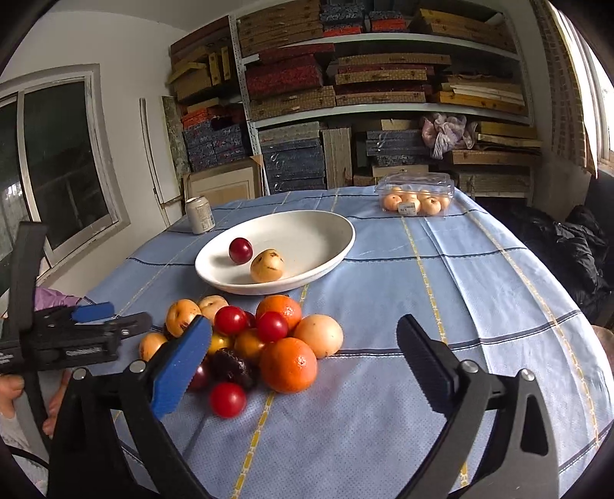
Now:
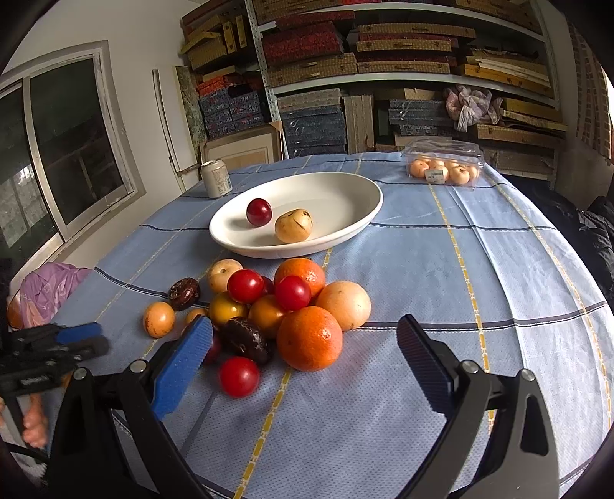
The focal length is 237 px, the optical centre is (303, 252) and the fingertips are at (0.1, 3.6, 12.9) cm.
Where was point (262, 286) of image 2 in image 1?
[245, 320]
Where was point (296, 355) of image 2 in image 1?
[277, 380]
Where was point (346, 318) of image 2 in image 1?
[321, 347]
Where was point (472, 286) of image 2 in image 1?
[439, 312]
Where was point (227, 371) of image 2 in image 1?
[217, 395]
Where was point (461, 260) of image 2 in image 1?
[429, 289]
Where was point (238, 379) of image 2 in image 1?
[227, 401]
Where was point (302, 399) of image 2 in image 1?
[285, 418]
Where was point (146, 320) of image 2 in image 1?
[141, 349]
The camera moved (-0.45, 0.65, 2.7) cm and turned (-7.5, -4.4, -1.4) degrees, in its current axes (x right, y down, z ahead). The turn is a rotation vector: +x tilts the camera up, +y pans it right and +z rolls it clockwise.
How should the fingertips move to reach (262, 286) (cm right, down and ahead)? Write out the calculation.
In image 1: (245, 320)
Lens distortion: small
Corrected for the turn = (245, 320) rotated by (7.5, 4.4, 1.4) degrees = (264, 286)
Shift in x = 264 − 262 = 2 px, too small to triangulate
Depth ≈ 19.5 cm
Right of the camera = (x − centre x) × depth ÷ focal length = (262 − 303) × 19.5 ÷ 237 = -3.4 cm
Down from the camera = (y − centre y) × depth ÷ focal length = (286 − 252) × 19.5 ÷ 237 = 2.8 cm
Offset = (right, down, depth) − fingertips = (-3.4, 2.8, 19.5) − (0.1, 3.6, 12.9) = (-3.5, -0.8, 6.6) cm
Between the fingers? no
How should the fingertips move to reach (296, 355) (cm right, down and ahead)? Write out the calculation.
In image 1: (277, 380)
Lens distortion: too large to triangulate
Depth ≈ 14.8 cm
Right of the camera ≈ -0.5 cm
Down from the camera ≈ 6.9 cm
Offset = (right, down, depth) − fingertips = (-0.5, 6.9, 14.8) − (0.1, 3.6, 12.9) = (-0.6, 3.3, 1.9) cm
Between the fingers? no
